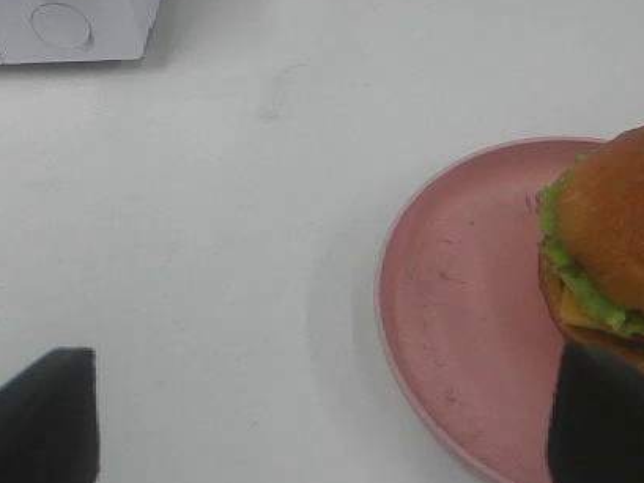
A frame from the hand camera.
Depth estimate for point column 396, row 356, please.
376 millimeters
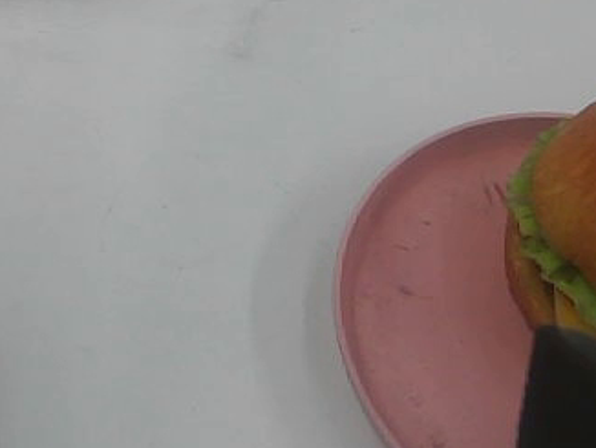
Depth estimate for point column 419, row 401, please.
371 millimeters
